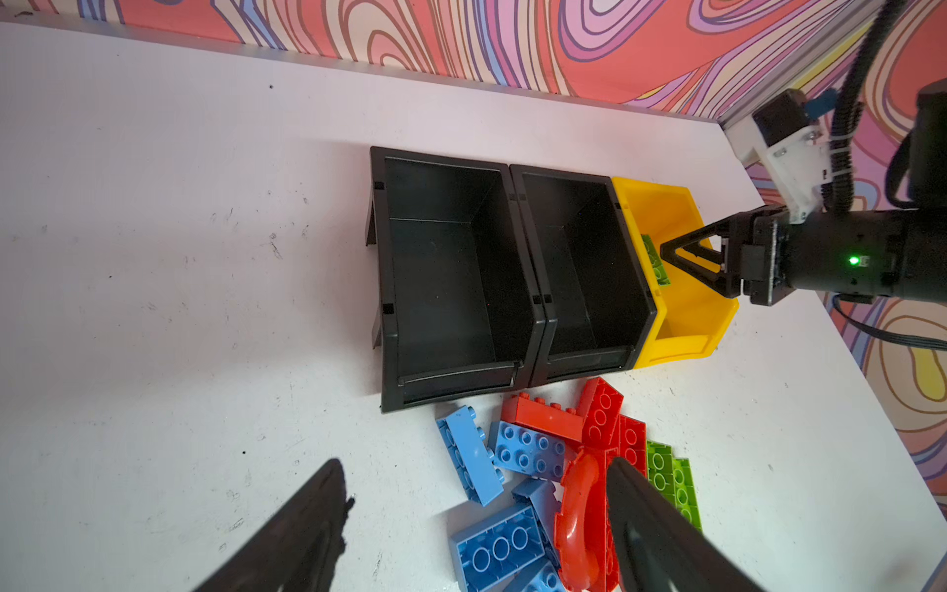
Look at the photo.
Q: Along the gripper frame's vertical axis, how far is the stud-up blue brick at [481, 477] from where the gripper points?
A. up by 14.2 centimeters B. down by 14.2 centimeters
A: B. down by 14.2 centimeters
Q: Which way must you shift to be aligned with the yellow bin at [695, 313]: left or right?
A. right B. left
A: A. right
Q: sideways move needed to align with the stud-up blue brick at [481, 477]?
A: Right by 0.5 centimeters
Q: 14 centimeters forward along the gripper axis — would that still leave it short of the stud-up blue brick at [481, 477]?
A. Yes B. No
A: B. No
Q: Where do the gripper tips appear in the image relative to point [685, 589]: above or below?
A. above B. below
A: A. above
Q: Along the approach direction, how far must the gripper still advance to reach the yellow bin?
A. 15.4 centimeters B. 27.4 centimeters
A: B. 27.4 centimeters
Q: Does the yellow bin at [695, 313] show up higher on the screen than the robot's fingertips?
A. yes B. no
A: A. yes
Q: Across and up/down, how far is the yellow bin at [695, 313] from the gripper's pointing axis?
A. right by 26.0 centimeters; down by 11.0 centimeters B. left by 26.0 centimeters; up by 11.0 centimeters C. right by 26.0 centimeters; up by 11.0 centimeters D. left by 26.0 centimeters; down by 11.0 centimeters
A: A. right by 26.0 centimeters; down by 11.0 centimeters
